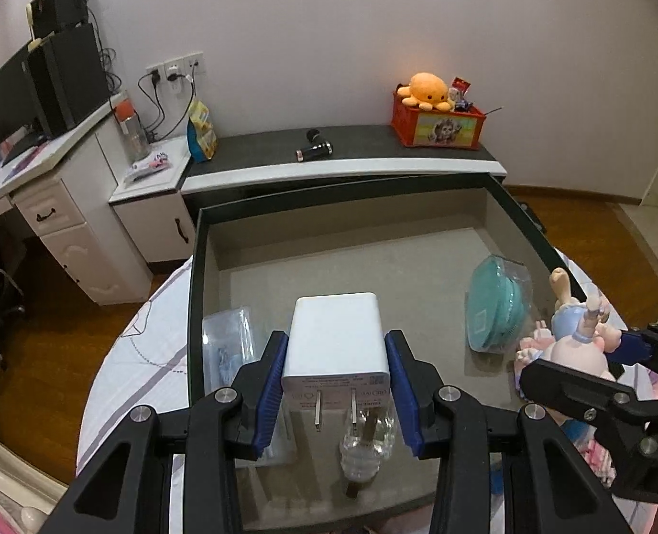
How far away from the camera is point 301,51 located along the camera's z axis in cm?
85.8

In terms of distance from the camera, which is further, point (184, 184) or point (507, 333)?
point (184, 184)

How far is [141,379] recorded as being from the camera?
18.8cm

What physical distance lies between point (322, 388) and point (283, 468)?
10.3cm

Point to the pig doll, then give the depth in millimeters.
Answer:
(575, 345), 91 millimeters

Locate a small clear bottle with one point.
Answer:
(367,441)

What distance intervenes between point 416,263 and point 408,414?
19.2cm

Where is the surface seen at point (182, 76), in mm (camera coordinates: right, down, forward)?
(-549, -707, 831)

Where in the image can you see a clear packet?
(229,340)

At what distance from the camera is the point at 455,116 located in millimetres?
893

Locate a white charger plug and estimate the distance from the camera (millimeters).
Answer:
(336, 331), 115 millimeters

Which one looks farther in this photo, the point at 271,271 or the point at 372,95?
the point at 372,95

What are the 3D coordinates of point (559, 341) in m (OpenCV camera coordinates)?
(0.109, 0.036, 0.106)

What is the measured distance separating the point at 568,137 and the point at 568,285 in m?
1.779

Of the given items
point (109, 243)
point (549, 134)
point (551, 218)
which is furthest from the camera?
point (551, 218)

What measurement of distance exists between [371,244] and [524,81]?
1376 mm

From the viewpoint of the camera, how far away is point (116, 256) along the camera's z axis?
0.871 m

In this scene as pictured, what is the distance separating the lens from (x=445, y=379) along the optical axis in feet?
0.617

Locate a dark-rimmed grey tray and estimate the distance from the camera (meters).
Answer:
[341, 199], 0.248 meters

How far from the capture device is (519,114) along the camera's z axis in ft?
3.544

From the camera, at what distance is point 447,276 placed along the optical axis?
0.246 meters

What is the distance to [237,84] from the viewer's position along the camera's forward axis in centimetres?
92.3
